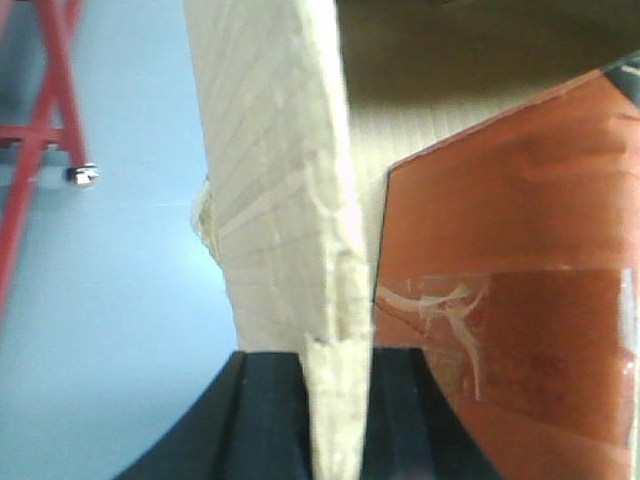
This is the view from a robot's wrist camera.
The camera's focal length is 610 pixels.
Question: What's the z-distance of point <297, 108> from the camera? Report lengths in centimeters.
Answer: 9.7

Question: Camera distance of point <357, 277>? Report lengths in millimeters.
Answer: 90

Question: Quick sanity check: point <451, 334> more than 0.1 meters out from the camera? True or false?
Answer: True

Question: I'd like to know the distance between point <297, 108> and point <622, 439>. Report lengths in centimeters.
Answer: 11.7

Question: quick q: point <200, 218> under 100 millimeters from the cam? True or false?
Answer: False

